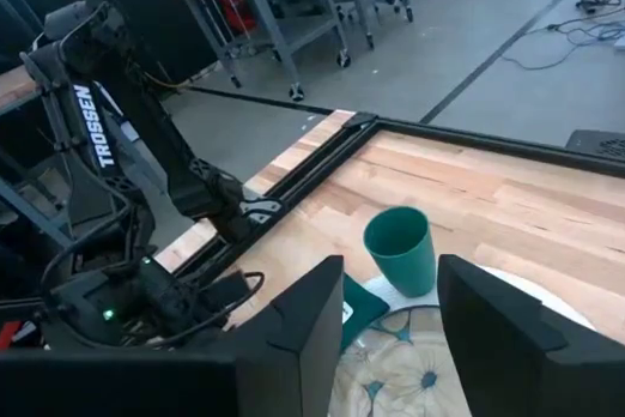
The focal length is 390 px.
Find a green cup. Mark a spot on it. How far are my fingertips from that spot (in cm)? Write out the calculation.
Where the fingertips would meet: pixel (389, 270), depth ≈ 10.9 cm
Green cup: pixel (396, 231), depth ≈ 48.2 cm
Forward = object depth − fingertip depth = 48.2 − 10.9 = 37.3 cm
Right of the fingertips ≈ 4.5 cm
Down from the fingertips ≈ 1.6 cm
Distance = √(forward² + right² + down²) = √(37.3² + 4.5² + 1.6²) = 37.6 cm
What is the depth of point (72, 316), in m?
0.337
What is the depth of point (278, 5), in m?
3.616
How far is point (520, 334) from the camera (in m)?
0.064
